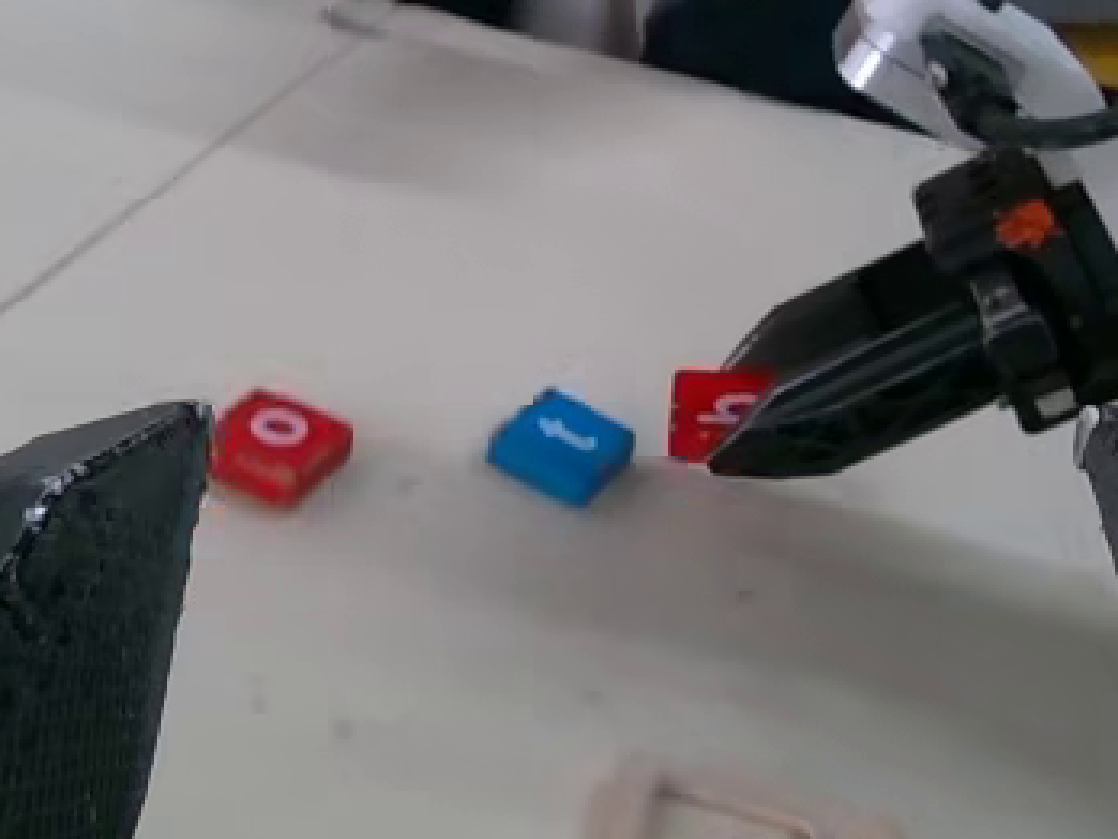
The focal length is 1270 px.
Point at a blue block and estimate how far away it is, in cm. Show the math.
Pixel: (557, 448)
Opposite edges: (513, 421), (614, 477)
Size in the image = √((614 − 513)² + (477 − 421)²) = 115 px
Real size ≈ 3.0 cm
Depth = focal length × real size ÷ size in the image = 1270 × 3.0 ÷ 115 = 33.1 cm
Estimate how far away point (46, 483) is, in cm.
7.5
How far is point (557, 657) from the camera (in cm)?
28.0
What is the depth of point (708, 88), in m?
0.635
